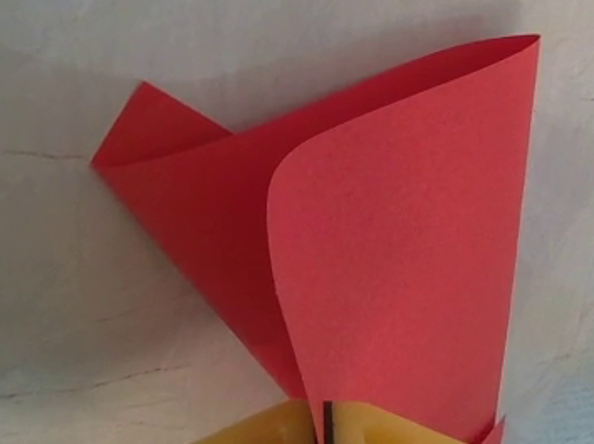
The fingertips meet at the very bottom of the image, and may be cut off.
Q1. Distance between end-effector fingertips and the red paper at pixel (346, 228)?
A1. About 0.031 m.

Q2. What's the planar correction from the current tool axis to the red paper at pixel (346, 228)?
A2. Right by 0.003 m, up by 0.022 m.

